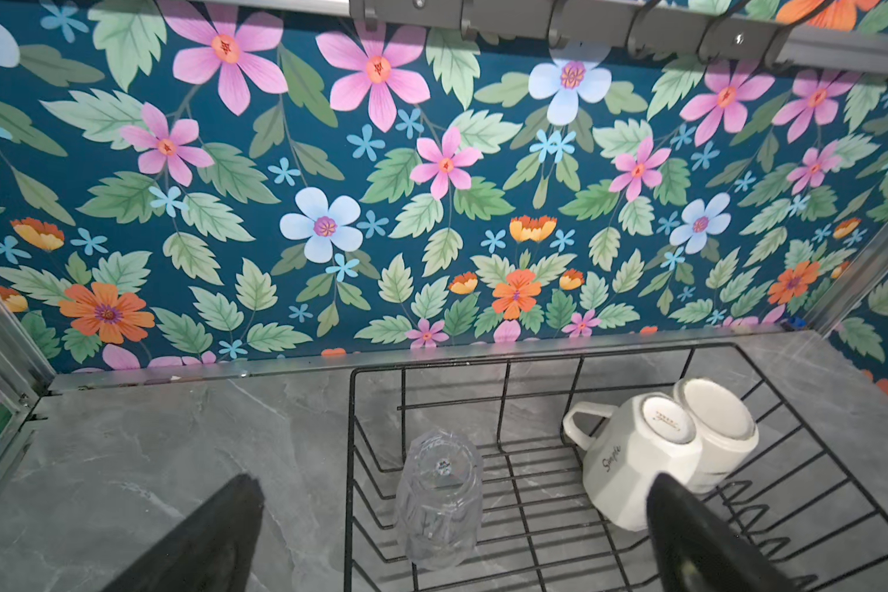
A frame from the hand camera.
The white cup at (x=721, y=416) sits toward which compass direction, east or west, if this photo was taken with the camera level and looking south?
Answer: west
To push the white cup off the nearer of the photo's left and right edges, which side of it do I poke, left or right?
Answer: left
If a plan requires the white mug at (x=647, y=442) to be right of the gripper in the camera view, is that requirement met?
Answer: yes
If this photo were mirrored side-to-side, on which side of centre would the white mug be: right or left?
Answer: left
